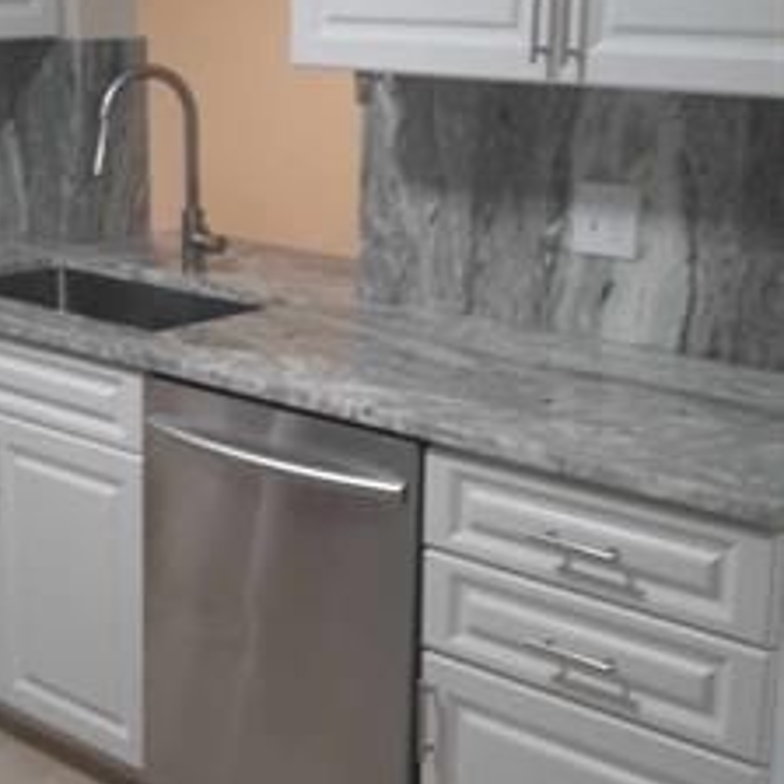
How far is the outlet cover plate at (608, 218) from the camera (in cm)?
263.1
